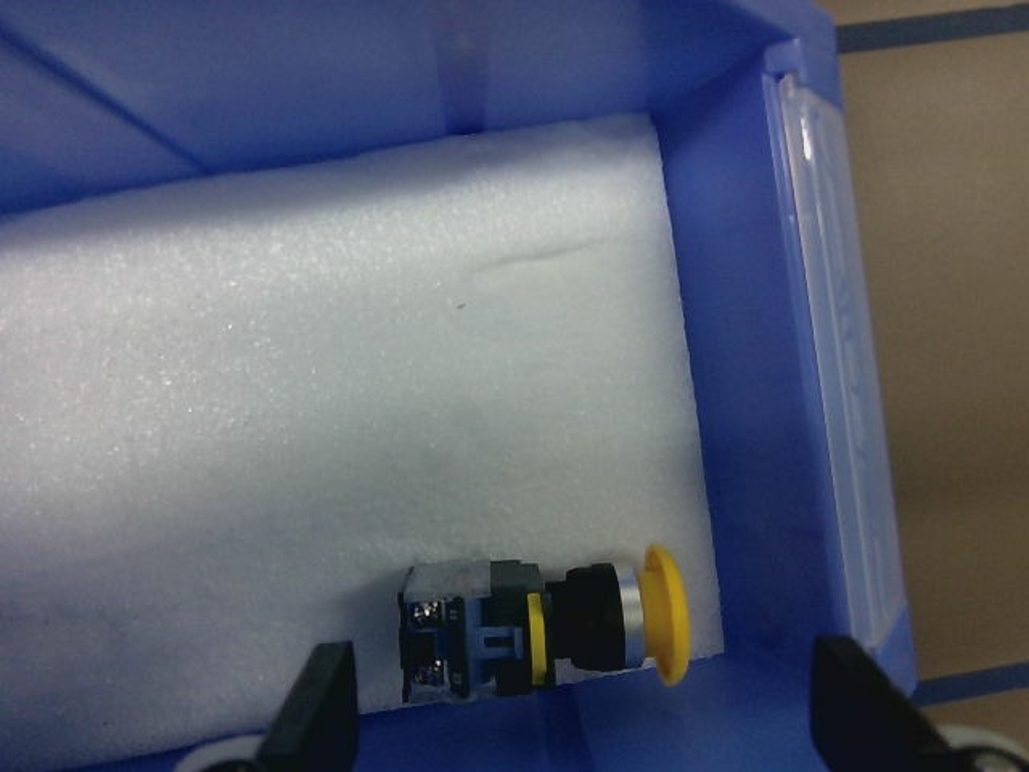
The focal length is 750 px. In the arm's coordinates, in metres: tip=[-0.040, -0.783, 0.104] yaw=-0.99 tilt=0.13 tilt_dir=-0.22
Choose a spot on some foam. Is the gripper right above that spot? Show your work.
Foam: pixel (295, 385)
Going straight down, the gripper lands at: (552, 599)
Offset right in the image ≈ -0.072 m
Offset up in the image ≈ 0.059 m
Image right, in the arm's axes = (cos(yaw), sin(yaw)) = (cos(-0.99), sin(-0.99)) = (0.549, -0.836)
Image up, in the arm's axes = (-sin(yaw), cos(yaw)) = (0.836, 0.549)
Move = offset right * image right + offset up * image up = -0.072 * (0.549, -0.836) + 0.059 * (0.836, 0.549) = (0.010, 0.093) m
Target = tip + move = (-0.040, -0.783) + (0.010, 0.093) = (-0.030, -0.690) m
Distance to move = sqrt(0.010^2 + 0.093^2) = 0.094 m
Lined up (within 0.02 m)? 0.094 >= 0.02, so no
